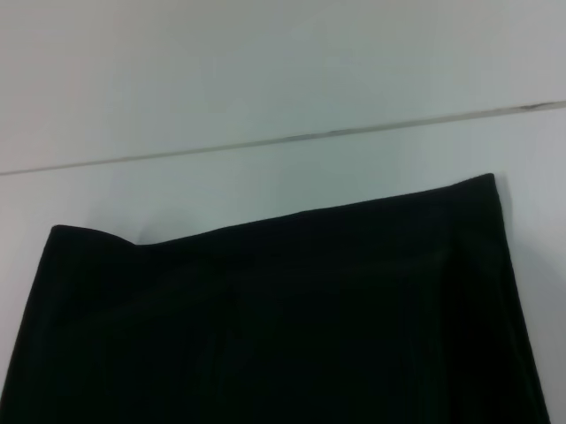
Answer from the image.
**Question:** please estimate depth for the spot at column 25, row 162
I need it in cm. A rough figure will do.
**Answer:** ~47 cm

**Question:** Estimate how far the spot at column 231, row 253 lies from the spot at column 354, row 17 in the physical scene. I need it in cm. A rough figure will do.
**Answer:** ~19 cm

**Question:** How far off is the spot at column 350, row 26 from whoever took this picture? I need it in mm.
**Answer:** ~382 mm

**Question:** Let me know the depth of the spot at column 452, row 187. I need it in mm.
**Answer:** ~278 mm

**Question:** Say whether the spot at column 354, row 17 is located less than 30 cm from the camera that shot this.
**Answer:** no

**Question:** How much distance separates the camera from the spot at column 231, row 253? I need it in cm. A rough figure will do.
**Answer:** ~32 cm

